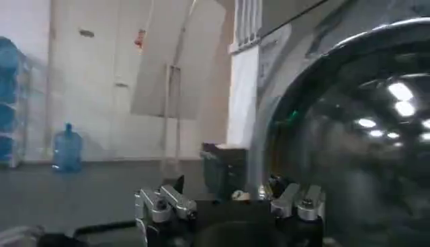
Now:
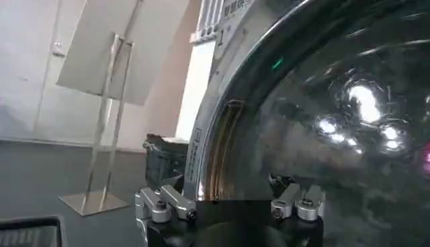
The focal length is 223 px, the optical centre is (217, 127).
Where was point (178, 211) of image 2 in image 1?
on the gripper
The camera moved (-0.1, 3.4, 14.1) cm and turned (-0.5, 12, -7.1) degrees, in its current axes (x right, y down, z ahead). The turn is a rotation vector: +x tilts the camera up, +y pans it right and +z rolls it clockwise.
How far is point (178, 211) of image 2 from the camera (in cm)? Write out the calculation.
Same point in image 1: it moves with the camera, so can't triangulate
Depth ≈ 13.6 cm
